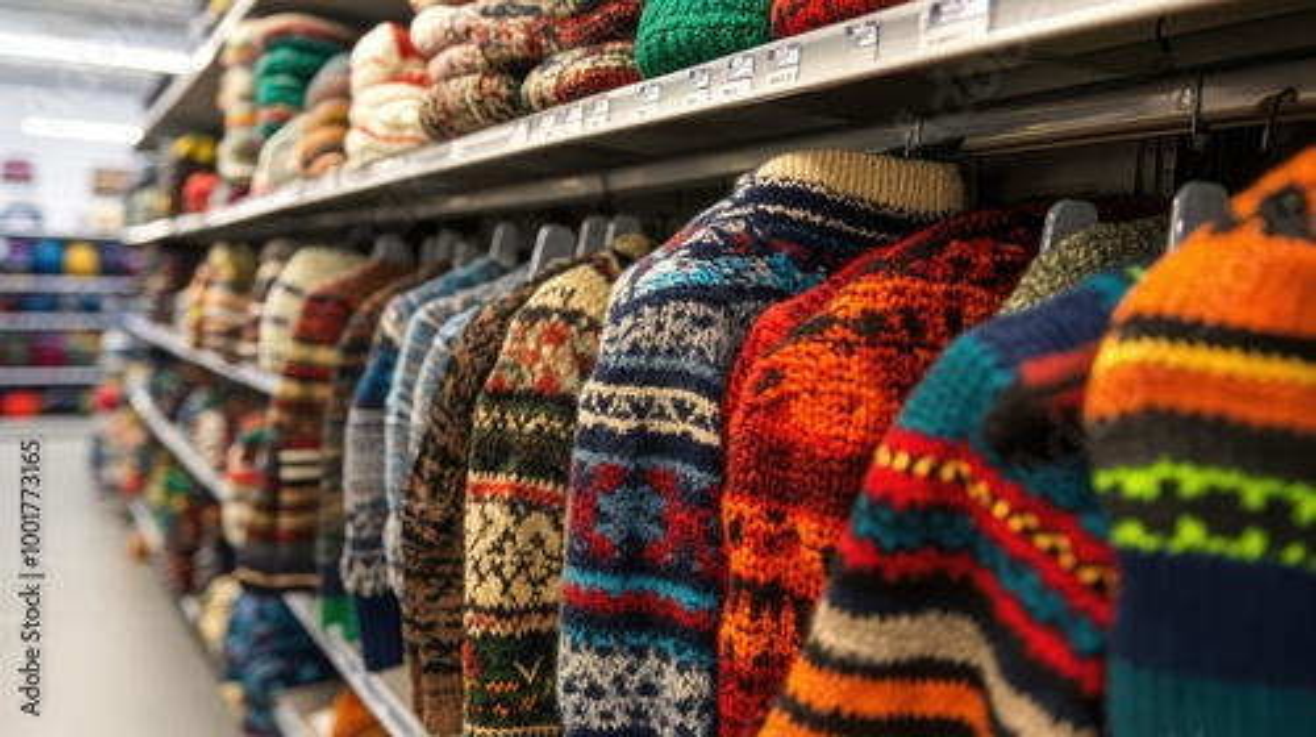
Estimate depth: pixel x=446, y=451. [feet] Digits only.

6.1

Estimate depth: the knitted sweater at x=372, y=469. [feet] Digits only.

7.4

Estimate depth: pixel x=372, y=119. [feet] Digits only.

8.6

